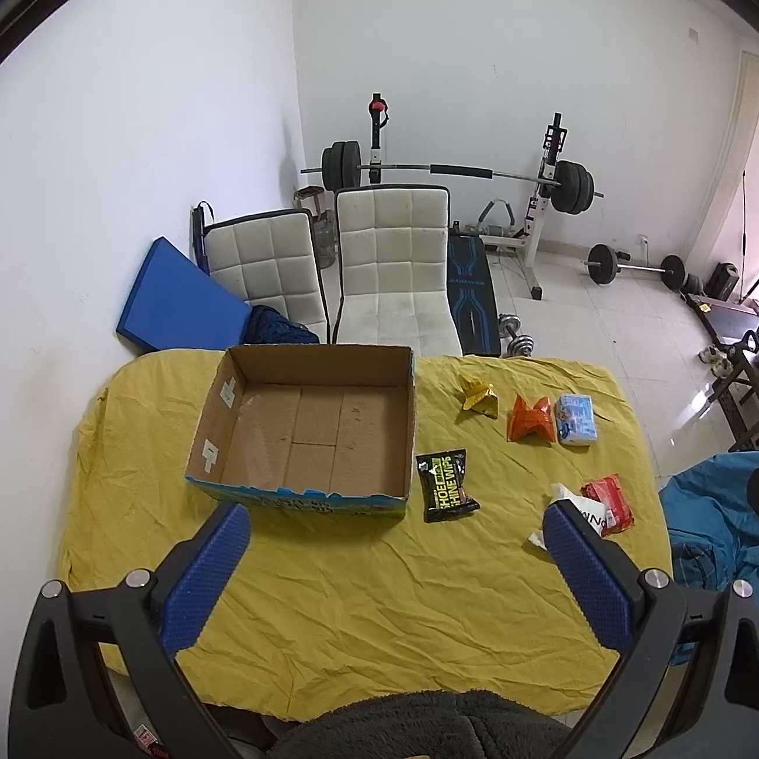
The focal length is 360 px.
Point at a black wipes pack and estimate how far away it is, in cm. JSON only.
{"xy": [446, 485], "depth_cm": 56.1}
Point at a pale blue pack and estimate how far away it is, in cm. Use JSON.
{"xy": [577, 419], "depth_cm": 59.8}
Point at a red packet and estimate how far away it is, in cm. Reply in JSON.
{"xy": [609, 504], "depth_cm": 51.1}
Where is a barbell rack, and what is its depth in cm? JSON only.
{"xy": [451, 170], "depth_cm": 162.2}
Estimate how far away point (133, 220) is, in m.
0.653
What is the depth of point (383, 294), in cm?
133.5
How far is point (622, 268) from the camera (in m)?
2.289
